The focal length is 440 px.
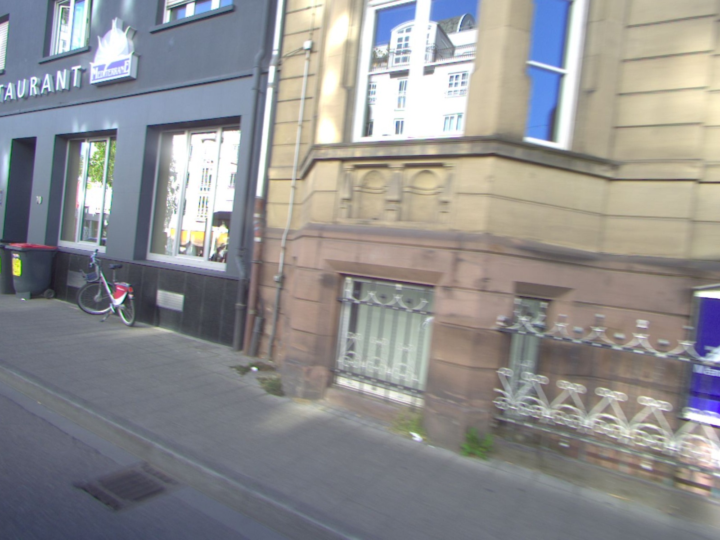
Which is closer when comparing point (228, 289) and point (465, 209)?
point (465, 209)

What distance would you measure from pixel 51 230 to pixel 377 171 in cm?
872

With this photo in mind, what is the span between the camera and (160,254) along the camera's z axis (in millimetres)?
8616

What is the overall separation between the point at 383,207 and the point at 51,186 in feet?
28.9

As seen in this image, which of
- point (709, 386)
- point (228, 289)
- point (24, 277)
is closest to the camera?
point (709, 386)

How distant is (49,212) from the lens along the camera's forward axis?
9.71 metres

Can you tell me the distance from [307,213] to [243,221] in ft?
5.28

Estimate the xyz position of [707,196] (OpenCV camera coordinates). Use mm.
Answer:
(3035, -616, 3881)

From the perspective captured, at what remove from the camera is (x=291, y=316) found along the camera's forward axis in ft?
16.6

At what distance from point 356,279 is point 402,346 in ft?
3.42

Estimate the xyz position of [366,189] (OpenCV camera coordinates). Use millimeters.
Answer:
(73, -815, 4688)

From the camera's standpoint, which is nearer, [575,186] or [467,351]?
[467,351]

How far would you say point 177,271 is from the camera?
286 inches

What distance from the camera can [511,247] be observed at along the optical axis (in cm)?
382

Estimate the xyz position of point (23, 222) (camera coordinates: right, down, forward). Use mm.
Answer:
(-8391, -1123, 11153)

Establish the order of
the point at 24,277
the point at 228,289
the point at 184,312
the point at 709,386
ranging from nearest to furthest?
the point at 709,386, the point at 228,289, the point at 184,312, the point at 24,277

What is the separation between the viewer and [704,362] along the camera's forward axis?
10.2ft

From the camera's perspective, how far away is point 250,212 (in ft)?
21.4

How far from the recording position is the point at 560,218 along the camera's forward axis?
4.04 metres

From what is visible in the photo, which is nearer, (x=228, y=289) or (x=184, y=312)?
(x=228, y=289)

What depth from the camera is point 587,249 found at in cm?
410

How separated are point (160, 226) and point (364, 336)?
5.17m

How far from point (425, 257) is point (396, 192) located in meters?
0.73
